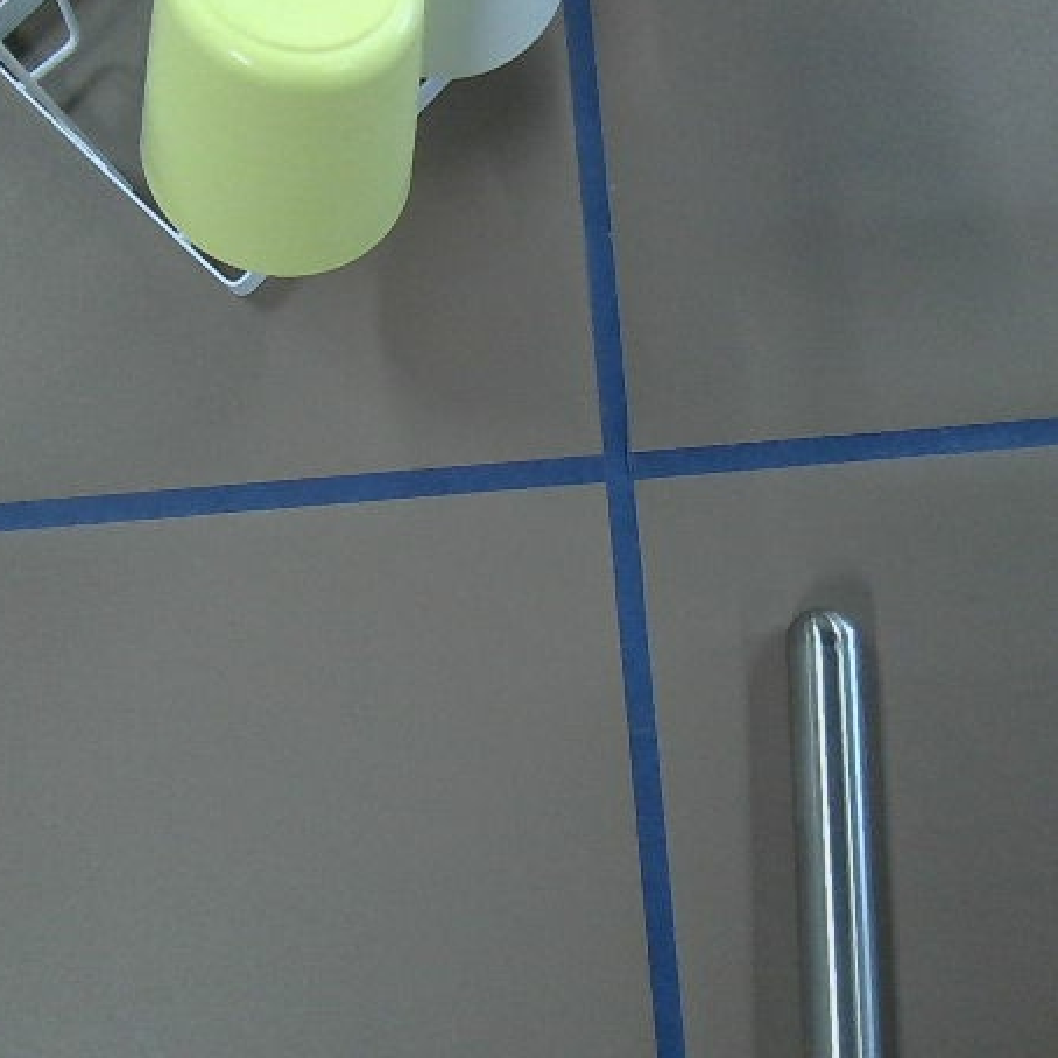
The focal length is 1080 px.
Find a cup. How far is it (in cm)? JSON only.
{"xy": [285, 50], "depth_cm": 23.0}
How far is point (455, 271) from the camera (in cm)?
38.8
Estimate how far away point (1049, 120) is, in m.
0.393
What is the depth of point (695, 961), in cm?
37.5
